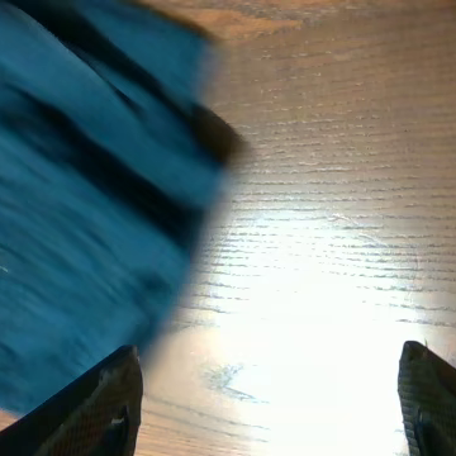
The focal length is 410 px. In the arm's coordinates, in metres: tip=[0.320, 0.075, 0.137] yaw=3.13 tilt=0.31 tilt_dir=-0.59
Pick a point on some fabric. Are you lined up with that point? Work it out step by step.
Fabric: at (44, 172)
Where the gripper would land: (336, 222)
Offset right in the picture ≈ -0.198 m
Offset up in the picture ≈ 0.021 m
Picture right, in the arm's axes = (cos(yaw), sin(yaw)) = (cos(3.13), sin(3.13)) = (-1.000, 0.012)
Picture up, in the arm's axes = (-sin(yaw), cos(yaw)) = (-0.012, -1.000)
Move = offset right · picture right + offset up · picture up = -0.198 · (-1.000, 0.012) + 0.021 · (-0.012, -1.000) = (0.198, -0.023) m
Target = tip + move = (0.320, 0.075) + (0.198, -0.023) = (0.518, 0.052) m
Length of the move = √(0.198² + (-0.023)²) = 0.199 m
Lined up (within 0.02 m)? 0.199 ≥ 0.02, so no
